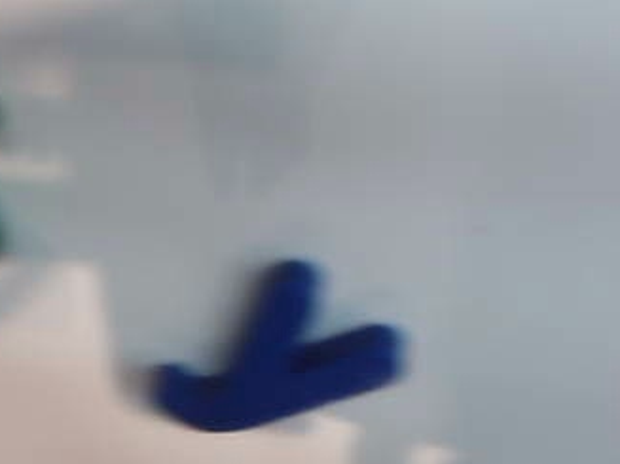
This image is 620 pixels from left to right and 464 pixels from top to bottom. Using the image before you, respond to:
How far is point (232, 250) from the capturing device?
0.114 m

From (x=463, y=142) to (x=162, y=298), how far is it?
47 millimetres

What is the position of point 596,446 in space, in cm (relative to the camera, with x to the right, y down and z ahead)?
(4.2, 3.1, 12.8)

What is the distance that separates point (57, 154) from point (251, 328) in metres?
0.035

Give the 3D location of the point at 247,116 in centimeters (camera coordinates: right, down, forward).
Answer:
(-0.8, -1.4, 10.3)

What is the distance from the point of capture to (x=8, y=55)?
101 mm

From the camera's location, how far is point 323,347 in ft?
0.398

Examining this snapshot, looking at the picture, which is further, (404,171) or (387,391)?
(387,391)

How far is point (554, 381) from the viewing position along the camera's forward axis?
12.2cm

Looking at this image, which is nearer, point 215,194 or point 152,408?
point 215,194

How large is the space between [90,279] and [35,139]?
0.073 feet

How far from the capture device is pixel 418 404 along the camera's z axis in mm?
127

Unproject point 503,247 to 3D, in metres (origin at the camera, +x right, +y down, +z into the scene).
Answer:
(0.024, 0.002, 0.110)

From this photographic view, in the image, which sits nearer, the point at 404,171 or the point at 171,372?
the point at 404,171

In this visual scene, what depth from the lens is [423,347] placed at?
12.1 centimetres

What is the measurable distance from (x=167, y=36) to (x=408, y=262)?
0.042 m

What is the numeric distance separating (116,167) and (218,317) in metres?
0.026

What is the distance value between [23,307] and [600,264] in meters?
0.079

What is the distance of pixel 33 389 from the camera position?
0.435 feet

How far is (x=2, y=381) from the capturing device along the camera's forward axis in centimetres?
13.2

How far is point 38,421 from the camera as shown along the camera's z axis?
13.7 centimetres
